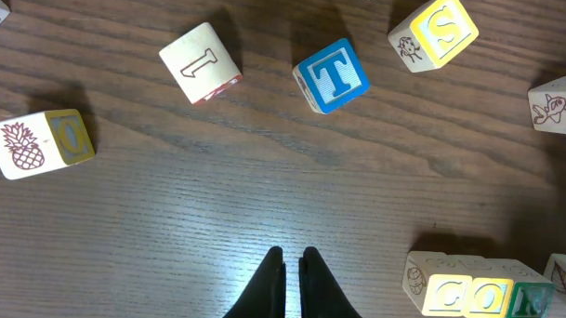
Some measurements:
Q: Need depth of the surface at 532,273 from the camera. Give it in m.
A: 0.201 m
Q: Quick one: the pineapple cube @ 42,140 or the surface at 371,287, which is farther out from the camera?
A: The surface at 371,287
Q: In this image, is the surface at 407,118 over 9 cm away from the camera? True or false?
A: True
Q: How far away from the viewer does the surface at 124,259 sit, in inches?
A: 8.0 in
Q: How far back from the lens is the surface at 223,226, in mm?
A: 202 mm
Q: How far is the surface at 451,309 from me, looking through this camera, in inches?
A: 7.6 in
